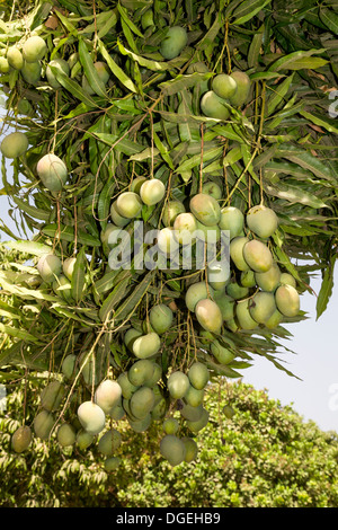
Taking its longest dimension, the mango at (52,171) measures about ten centimetres.
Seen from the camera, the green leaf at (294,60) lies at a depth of one hundred ninety-three centimetres.
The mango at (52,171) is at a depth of two hundred twelve centimetres.
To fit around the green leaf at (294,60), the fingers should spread four centimetres.
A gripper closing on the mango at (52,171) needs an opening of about seven centimetres.
